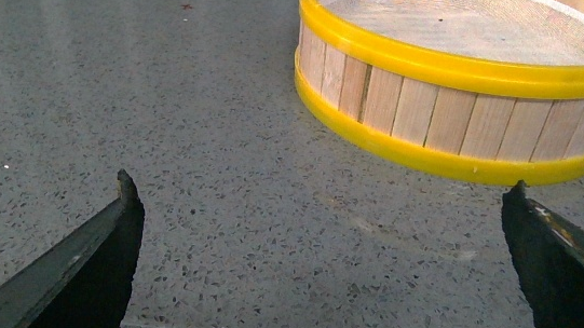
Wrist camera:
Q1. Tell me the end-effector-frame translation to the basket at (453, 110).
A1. 0.076 m right; 0.034 m down; 0.106 m forward

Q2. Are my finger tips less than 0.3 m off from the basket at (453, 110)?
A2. yes

